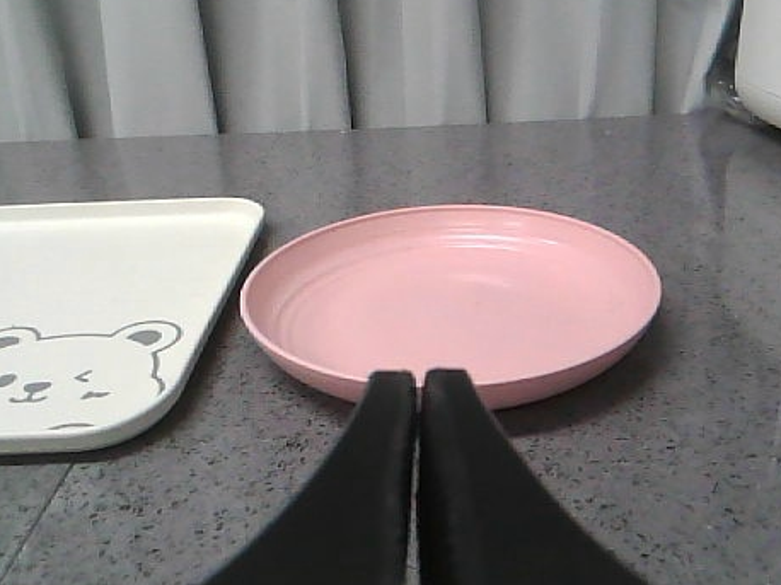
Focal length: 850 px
From the fingertips, the distance to the plate at <517, 297> comes to 0.315 m.
The tray at <43, 328> lies ahead of the gripper tips, along the gripper axis, by 0.282 m.
